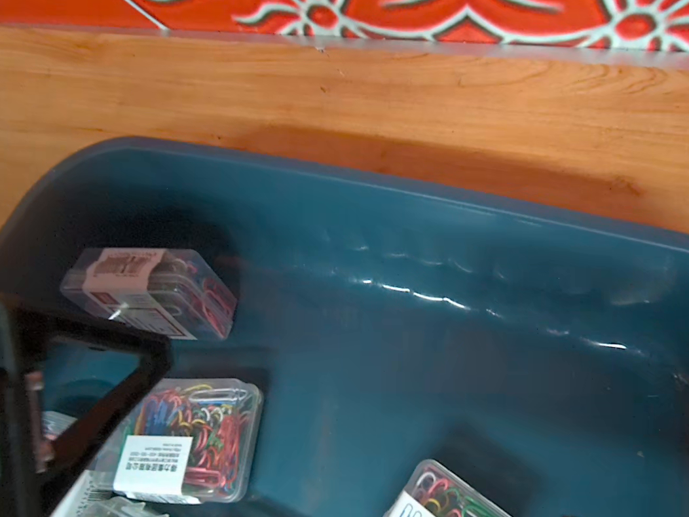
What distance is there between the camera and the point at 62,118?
393 mm

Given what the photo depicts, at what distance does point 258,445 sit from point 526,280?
155 millimetres

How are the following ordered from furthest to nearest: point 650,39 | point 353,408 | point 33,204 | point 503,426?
point 650,39
point 33,204
point 353,408
point 503,426

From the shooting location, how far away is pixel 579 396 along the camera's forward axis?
0.630ft

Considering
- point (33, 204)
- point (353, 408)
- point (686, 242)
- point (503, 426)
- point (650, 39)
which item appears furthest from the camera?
point (650, 39)

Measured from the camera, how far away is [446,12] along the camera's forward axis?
33.0cm

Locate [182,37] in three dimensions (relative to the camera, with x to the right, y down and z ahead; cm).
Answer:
(-12.8, -16.7, 40.0)

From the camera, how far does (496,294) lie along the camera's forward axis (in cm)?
21.5

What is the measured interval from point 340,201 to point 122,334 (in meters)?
0.106

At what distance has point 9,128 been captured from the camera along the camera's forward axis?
15.91 inches

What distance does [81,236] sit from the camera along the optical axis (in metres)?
0.265

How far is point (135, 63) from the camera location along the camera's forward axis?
40.1 cm

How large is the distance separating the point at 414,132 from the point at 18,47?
376 millimetres

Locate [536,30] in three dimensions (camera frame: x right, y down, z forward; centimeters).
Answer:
(14.1, -15.3, 31.3)

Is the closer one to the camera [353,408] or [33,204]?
[353,408]

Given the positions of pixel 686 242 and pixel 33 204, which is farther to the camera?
pixel 33 204

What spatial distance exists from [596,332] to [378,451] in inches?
4.74

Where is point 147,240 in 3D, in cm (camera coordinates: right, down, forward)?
(-11.5, -0.8, 28.7)

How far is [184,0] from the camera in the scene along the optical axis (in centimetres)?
40.8

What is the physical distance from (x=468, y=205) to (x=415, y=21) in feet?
0.725

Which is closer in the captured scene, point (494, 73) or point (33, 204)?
point (33, 204)

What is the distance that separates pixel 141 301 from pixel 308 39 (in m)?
0.242

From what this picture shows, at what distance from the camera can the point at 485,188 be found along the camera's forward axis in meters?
0.262
